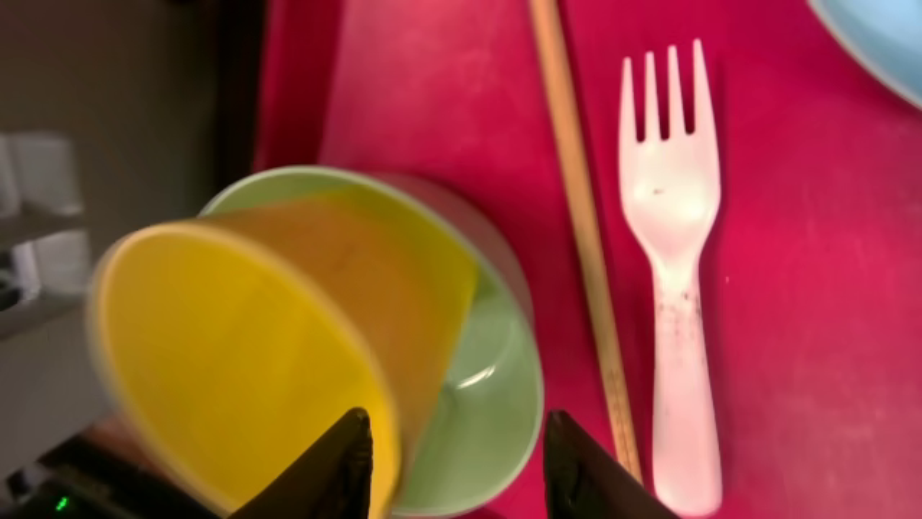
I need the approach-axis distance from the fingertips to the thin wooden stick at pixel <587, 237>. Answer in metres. around 0.060 metres
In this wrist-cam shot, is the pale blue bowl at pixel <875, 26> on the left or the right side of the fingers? right
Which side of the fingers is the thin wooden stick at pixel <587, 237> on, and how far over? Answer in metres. right: 0.039 metres
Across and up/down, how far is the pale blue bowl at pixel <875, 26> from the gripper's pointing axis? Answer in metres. right: 0.089 metres; up: 0.075 metres
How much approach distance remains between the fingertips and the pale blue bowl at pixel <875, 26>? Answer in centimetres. around 4.0 centimetres
